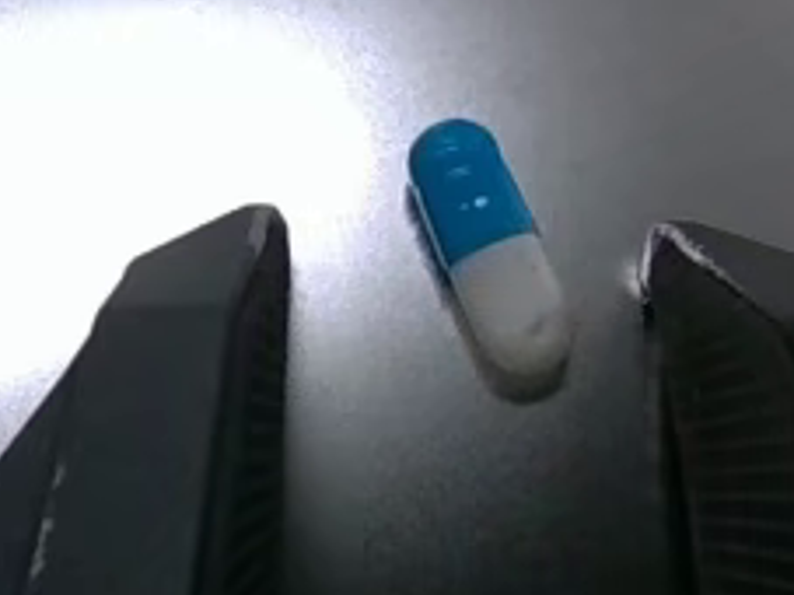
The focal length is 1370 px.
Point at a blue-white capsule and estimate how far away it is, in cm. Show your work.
Position in the image: (470, 197)
Endpoints: (438, 124), (544, 383)
Size in the image = √((544 − 438)² + (383 − 124)²) = 280 px
Real size ≈ 2.1 cm
Distance from the camera = focal length × real size / size in the image = 1370 × 2.1 / 280 = 10.3 cm
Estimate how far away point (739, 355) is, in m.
0.080
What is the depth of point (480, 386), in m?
0.101
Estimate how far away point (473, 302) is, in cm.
10.0
